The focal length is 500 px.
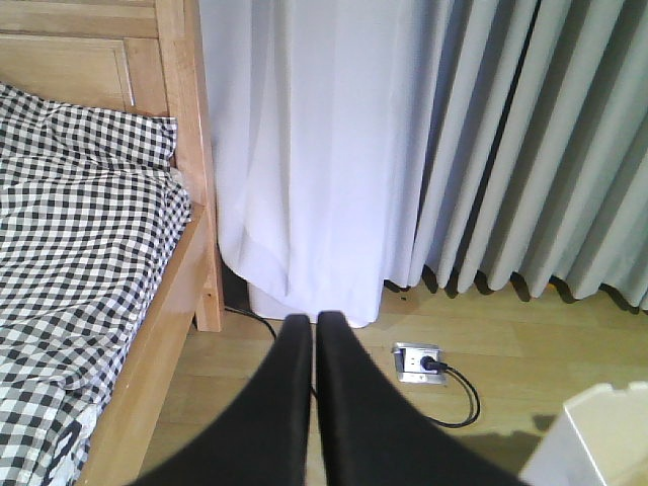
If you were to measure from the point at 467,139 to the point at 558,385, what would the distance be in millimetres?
647

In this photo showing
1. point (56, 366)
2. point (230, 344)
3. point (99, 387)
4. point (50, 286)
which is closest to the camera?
point (56, 366)

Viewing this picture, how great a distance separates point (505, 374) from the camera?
4.169 ft

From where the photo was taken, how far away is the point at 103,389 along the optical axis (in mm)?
647

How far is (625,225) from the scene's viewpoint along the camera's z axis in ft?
4.31

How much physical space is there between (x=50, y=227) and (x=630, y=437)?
96.9 centimetres

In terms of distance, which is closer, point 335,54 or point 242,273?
point 335,54

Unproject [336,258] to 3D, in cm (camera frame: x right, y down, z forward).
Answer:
(5.6, 8.9, 121.4)

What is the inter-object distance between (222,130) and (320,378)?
103.9cm

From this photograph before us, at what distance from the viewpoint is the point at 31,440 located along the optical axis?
0.49 metres

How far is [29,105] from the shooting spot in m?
0.94

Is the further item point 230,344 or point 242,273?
point 230,344

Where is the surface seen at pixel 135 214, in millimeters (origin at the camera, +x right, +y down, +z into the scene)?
(-293, -13, 828)

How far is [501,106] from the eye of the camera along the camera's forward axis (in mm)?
1137

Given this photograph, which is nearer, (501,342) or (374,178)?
(374,178)

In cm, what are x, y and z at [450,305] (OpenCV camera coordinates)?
(39.7, 24.2, 146.6)

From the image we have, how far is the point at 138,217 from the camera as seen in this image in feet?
2.71

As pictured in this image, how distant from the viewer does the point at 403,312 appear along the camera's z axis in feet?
4.70

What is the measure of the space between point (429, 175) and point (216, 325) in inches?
26.46

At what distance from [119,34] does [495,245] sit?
107.5 cm

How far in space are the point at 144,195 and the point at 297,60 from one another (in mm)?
388

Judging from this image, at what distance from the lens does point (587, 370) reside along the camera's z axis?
4.247 ft

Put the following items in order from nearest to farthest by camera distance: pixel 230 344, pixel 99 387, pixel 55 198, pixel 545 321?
pixel 99 387
pixel 55 198
pixel 230 344
pixel 545 321
